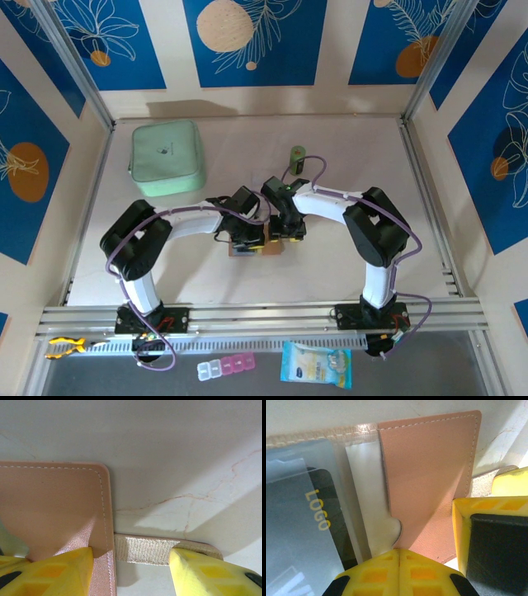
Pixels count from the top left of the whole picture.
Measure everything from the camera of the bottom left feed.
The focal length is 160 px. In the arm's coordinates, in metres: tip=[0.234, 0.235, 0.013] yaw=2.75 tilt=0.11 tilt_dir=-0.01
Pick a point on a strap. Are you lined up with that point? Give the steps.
Strap: pixel (143, 550)
Going straight down, the gripper lands at: (132, 553)
Error right in the image ≈ 0.006 m
Error up in the image ≈ 0.003 m
Image right, in the arm's axes = (cos(yaw), sin(yaw)) = (cos(2.75), sin(2.75)) = (-0.924, 0.382)
Image up, in the arm's axes = (-sin(yaw), cos(yaw)) = (-0.382, -0.924)
Move = error right × image right + error up × image up = 0.006 × (-0.924, 0.382) + 0.003 × (-0.382, -0.924) = (-0.007, 0.000) m
Goal = tip + move = (0.234, 0.235) + (-0.007, 0.000) = (0.227, 0.235) m
Distance to move = √((-0.007)² + 0.000²) = 0.007 m
Lined up (within 0.02 m)? 0.007 < 0.02, so yes
